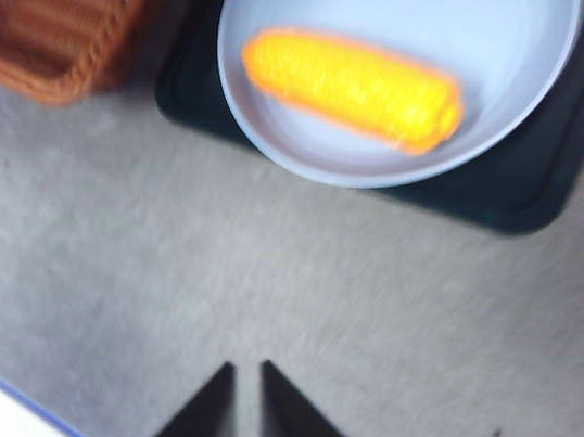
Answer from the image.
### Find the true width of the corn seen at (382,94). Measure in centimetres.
4.3 centimetres.

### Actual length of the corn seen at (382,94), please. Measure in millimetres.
130 millimetres.

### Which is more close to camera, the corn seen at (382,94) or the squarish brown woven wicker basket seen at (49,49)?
The corn.

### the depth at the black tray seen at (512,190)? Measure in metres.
0.267 metres.

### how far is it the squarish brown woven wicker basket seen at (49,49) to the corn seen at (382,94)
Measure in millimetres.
275 millimetres.

